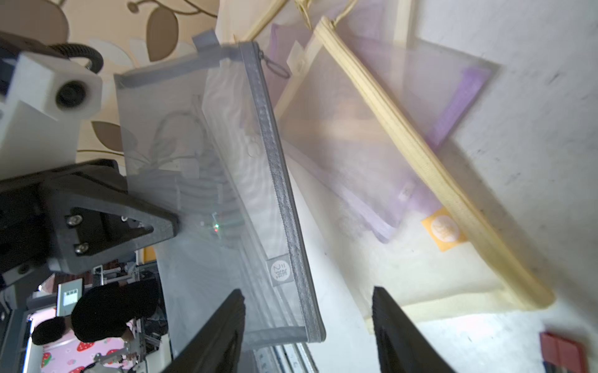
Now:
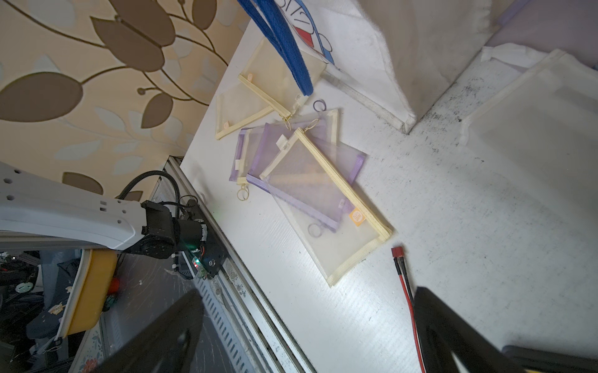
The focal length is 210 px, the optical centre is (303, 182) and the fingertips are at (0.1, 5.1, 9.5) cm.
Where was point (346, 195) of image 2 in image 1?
[417, 172]
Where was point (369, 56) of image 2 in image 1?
out of view
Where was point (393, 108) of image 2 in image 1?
out of view
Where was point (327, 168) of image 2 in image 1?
[378, 106]
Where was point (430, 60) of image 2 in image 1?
out of view
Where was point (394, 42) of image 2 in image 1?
out of view
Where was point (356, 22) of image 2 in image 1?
out of view
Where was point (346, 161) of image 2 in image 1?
[430, 89]
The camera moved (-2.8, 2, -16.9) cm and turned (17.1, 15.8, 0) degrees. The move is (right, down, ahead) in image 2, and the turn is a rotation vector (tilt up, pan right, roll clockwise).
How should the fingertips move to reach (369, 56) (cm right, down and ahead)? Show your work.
Same point in image 1: out of view, so can't triangulate
Estimated depth ≈ 19.1 cm
Right of the camera ≈ 6.0 cm
Down from the camera ≈ -10.7 cm
From the fingertips = (right, down, depth) - fingertips = (6.0, -10.7, 19.1) - (0.1, 5.1, 9.5) = (5.9, -15.8, 9.6) cm
Would closing now pinch that exact spot? no
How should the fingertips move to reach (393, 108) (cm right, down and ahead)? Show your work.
Same point in image 1: out of view, so can't triangulate
Estimated depth ≈ 28.2 cm
Right of the camera ≈ 12.1 cm
Down from the camera ≈ -9.3 cm
From the fingertips = (right, down, depth) - fingertips = (12.1, -9.3, 28.2) - (0.1, 5.1, 9.5) = (12.0, -14.4, 18.7) cm
Would closing now pinch that exact spot? no
